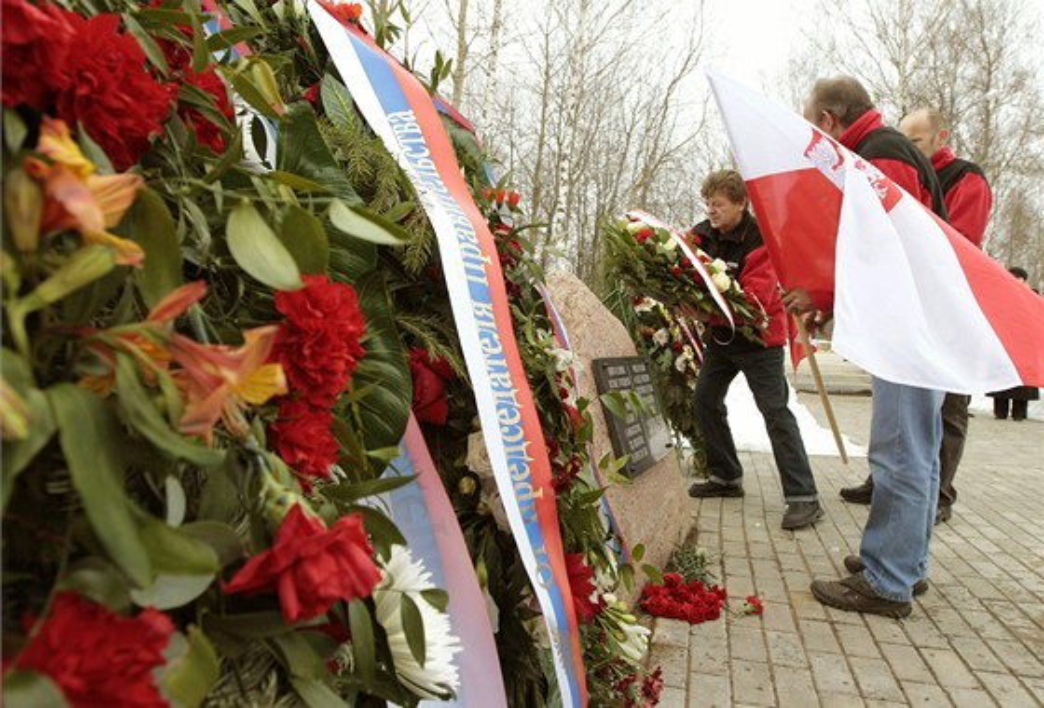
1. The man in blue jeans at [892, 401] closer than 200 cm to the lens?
no
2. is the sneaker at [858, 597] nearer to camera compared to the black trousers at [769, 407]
yes
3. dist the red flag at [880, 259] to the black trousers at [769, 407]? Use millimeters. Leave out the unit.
1659
